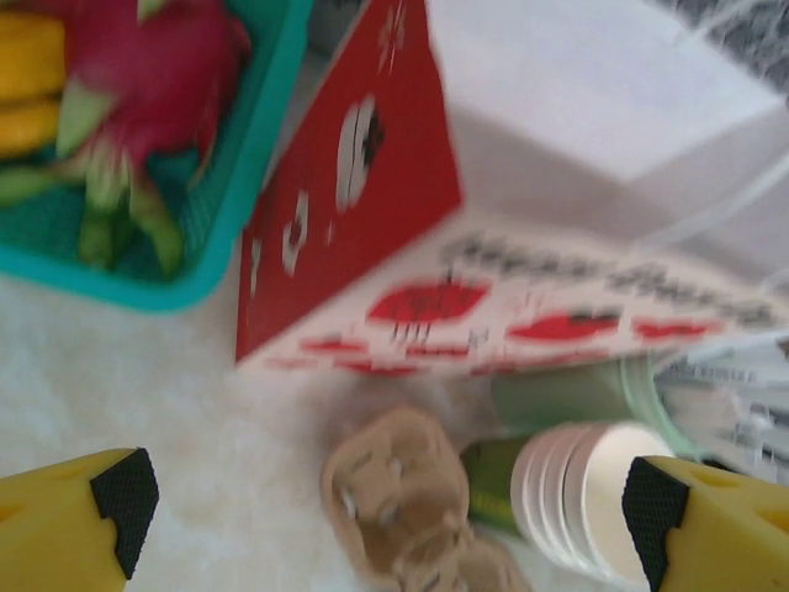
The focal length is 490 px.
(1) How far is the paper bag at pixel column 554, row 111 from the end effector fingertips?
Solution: The distance separating the paper bag at pixel column 554, row 111 from the fingertips is 0.220m.
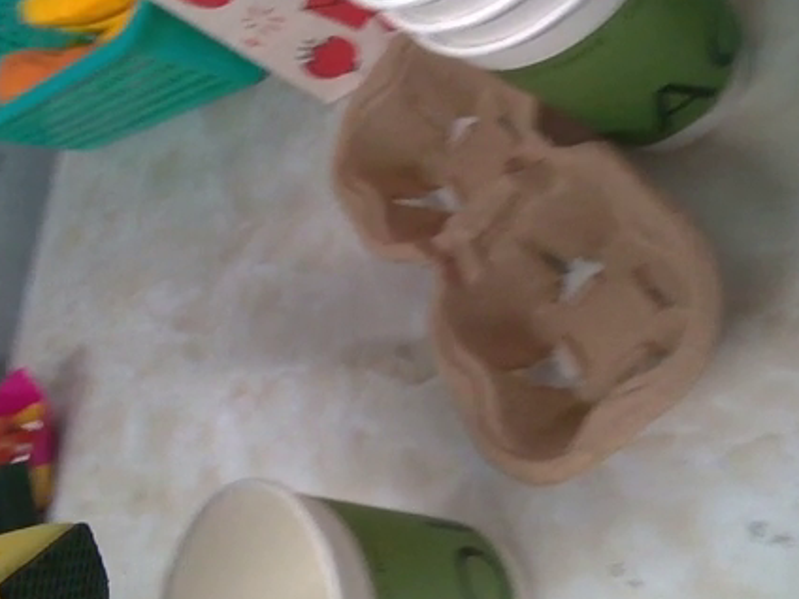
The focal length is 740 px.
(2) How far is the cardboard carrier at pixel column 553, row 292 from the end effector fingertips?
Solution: The distance separating the cardboard carrier at pixel column 553, row 292 from the fingertips is 0.214m.
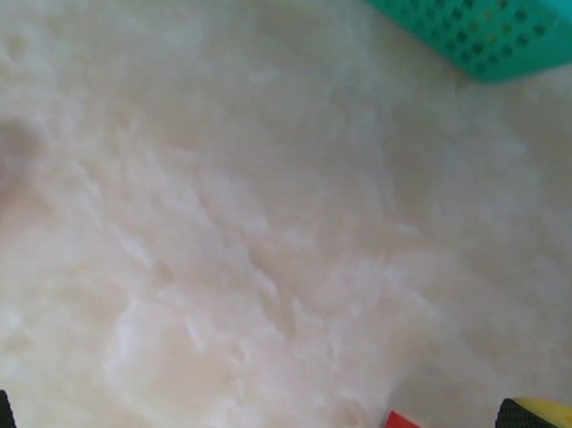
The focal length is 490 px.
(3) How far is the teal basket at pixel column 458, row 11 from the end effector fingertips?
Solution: The distance separating the teal basket at pixel column 458, row 11 from the fingertips is 0.242m.
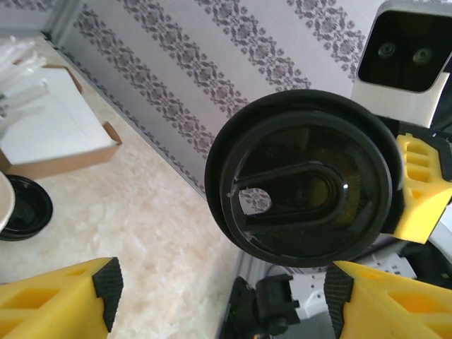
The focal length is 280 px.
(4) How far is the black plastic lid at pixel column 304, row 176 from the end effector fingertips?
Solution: The distance separating the black plastic lid at pixel column 304, row 176 from the fingertips is 0.055m.
